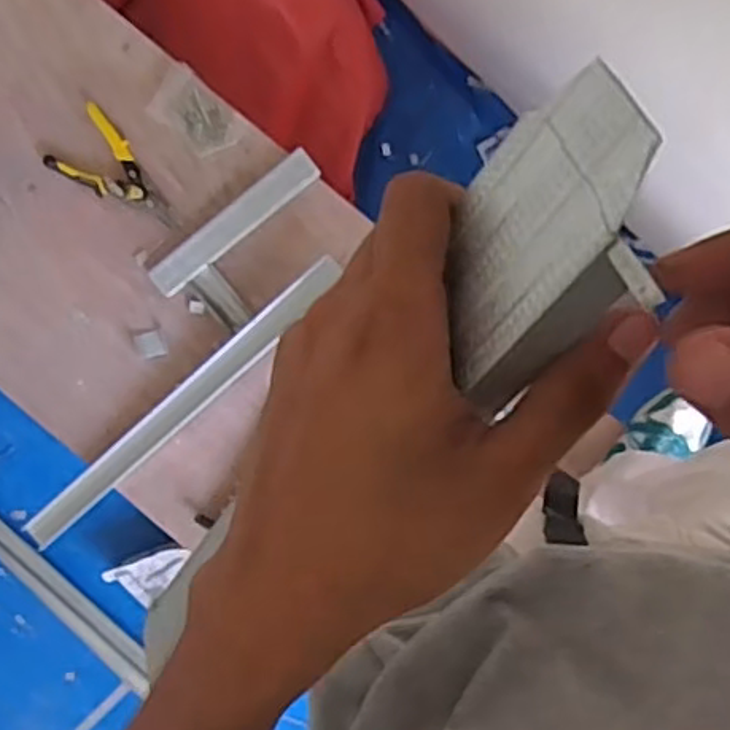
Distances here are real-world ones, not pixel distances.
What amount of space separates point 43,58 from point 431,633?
130.5 centimetres

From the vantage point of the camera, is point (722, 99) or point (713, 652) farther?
point (722, 99)

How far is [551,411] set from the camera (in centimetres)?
24.2

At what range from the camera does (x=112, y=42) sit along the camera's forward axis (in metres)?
1.41

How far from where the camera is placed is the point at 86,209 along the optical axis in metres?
1.43

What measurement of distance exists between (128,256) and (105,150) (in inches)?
6.87

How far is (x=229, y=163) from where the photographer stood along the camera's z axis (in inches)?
55.89

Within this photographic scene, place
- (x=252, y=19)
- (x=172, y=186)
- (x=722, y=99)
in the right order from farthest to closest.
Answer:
(x=252, y=19) → (x=172, y=186) → (x=722, y=99)

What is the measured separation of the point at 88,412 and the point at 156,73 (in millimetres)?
556

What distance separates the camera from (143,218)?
1.42 m

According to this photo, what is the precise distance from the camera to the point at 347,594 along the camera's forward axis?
252 mm

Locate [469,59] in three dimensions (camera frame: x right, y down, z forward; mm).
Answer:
(218, -648, 1958)

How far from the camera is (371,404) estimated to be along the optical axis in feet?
0.82

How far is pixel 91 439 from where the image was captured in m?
1.47

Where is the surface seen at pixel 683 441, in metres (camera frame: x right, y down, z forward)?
(0.464, 0.113, 1.362)

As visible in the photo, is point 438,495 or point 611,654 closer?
point 438,495

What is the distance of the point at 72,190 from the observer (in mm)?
1428

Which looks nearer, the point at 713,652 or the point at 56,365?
the point at 713,652

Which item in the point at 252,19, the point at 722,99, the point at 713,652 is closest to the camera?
the point at 713,652

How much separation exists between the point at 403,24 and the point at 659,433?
3.749 feet

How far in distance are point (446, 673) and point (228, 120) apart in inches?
45.34

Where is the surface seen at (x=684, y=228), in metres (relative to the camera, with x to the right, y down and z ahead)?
(0.475, -0.204, 1.401)
